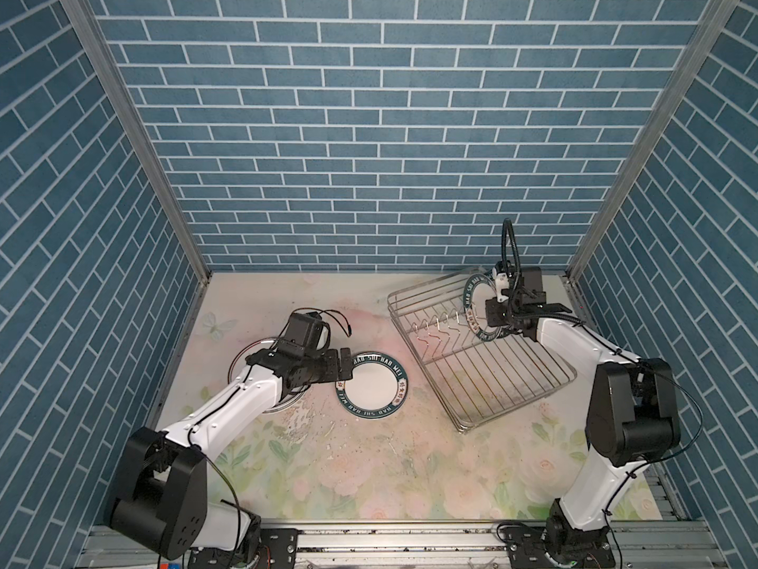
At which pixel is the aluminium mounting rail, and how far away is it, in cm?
(644, 548), 76.8 cm
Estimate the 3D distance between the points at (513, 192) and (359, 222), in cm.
43.3
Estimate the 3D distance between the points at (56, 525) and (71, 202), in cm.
58.1
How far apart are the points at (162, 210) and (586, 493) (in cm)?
114.2
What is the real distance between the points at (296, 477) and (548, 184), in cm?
96.0
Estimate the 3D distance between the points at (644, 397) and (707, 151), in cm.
57.4
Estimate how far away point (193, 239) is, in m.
1.163
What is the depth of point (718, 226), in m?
0.753
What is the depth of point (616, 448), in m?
0.502
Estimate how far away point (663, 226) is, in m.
0.894
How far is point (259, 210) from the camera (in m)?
1.093
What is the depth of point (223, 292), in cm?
119.5
